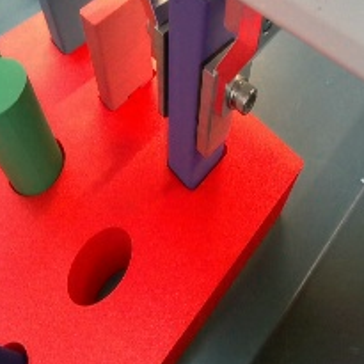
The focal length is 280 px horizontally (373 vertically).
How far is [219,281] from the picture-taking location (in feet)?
0.471

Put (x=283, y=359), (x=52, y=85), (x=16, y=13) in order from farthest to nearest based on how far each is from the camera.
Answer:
(x=16, y=13) → (x=52, y=85) → (x=283, y=359)

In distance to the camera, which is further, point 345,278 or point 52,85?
point 52,85

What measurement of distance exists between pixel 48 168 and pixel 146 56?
0.279 feet

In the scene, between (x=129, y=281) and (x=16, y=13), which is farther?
(x=16, y=13)

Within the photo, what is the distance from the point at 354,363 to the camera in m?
0.114

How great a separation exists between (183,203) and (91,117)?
0.263ft

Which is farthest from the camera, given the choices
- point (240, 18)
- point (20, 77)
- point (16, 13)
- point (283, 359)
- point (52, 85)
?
point (16, 13)

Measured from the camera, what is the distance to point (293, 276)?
0.637 ft

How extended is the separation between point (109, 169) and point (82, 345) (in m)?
0.075

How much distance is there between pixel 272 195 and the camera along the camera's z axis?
0.536 feet

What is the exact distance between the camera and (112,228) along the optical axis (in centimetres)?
15.5

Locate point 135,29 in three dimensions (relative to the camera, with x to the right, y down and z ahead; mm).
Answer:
(-29, -72, 171)

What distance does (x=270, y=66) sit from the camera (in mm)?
280

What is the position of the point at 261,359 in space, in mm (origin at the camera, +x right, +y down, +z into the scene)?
(49, 81, 171)

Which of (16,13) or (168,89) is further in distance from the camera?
(16,13)

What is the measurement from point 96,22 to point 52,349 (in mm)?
127

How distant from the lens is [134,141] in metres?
0.180

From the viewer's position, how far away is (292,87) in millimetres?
268

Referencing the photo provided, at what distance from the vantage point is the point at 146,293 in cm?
14.0

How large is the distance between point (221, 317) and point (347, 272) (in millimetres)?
77

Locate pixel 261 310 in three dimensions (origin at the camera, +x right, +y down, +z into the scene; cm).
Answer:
(5.3, 6.3, 18.5)

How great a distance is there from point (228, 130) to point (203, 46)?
0.047m
